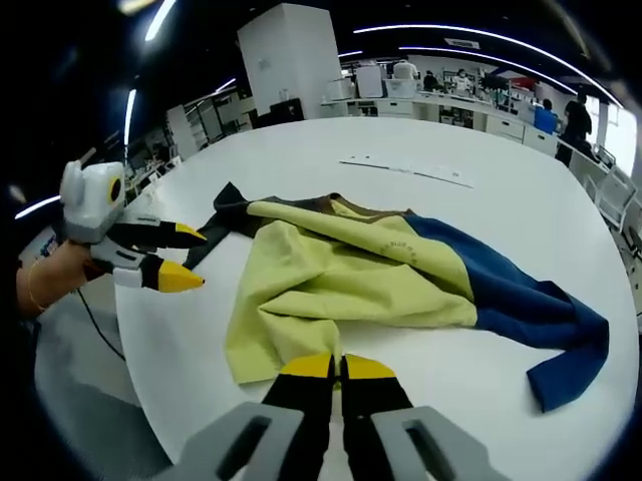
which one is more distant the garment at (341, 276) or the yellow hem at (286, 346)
Of the garment at (341, 276) and the yellow hem at (286, 346), the one farther from the camera is the garment.
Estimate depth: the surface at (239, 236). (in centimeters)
Along the camera's viewing axis, the surface at (239, 236) is 31.5 centimeters out.
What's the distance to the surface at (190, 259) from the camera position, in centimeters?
The distance between the lens and the surface at (190, 259) is 29.3 centimeters.
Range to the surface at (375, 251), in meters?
From where the picture was taken, the surface at (375, 251) is about 0.203 meters away.
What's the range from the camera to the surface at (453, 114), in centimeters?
Seen from the camera, the surface at (453, 114) lies at a depth of 319.4 centimeters.
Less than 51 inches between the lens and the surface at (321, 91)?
no
